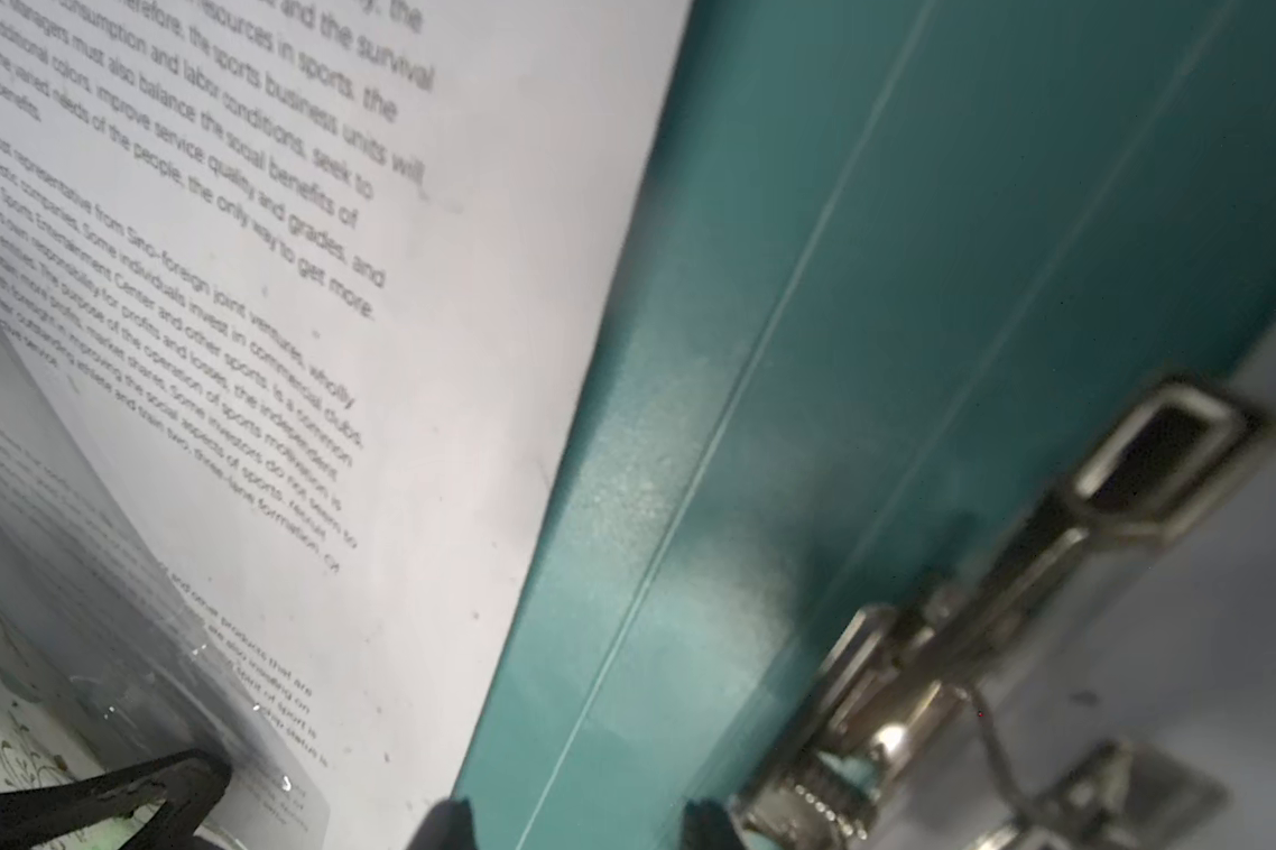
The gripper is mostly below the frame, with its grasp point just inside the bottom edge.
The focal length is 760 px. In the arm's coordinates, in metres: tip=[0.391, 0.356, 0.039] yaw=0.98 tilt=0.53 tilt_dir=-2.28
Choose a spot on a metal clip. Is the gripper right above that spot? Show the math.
Metal clip: pixel (912, 661)
Where the gripper would land: (650, 713)
Offset right in the picture: about 0.033 m
Offset up in the picture: about 0.024 m
Picture right, in the arm's axes = (cos(yaw), sin(yaw)) = (cos(0.98), sin(0.98)) = (0.557, 0.830)
Picture up, in the arm's axes = (-sin(yaw), cos(yaw)) = (-0.830, 0.557)
Move = offset right * picture right + offset up * picture up = 0.033 * (0.557, 0.830) + 0.024 * (-0.830, 0.557) = (-0.002, 0.041) m
Goal = tip + move = (0.391, 0.356) + (-0.002, 0.041) = (0.389, 0.397) m
Length of the move = sqrt((-0.002)^2 + 0.041^2) = 0.041 m
Lined up (within 0.02 m)? 0.041 >= 0.02, so no
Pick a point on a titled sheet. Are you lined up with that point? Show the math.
Titled sheet: pixel (239, 29)
Where the gripper would land: (650, 713)
Offset right in the picture: about -0.064 m
Offset up in the picture: about 0.088 m
Picture right, in the arm's axes = (cos(yaw), sin(yaw)) = (cos(0.98), sin(0.98)) = (0.557, 0.830)
Picture up, in the arm's axes = (-sin(yaw), cos(yaw)) = (-0.830, 0.557)
Move = offset right * picture right + offset up * picture up = -0.064 * (0.557, 0.830) + 0.088 * (-0.830, 0.557) = (-0.109, -0.004) m
Goal = tip + move = (0.391, 0.356) + (-0.109, -0.004) = (0.282, 0.352) m
Length of the move = sqrt((-0.109)^2 + (-0.004)^2) = 0.109 m
Lined up (within 0.02 m)? 0.109 >= 0.02, so no
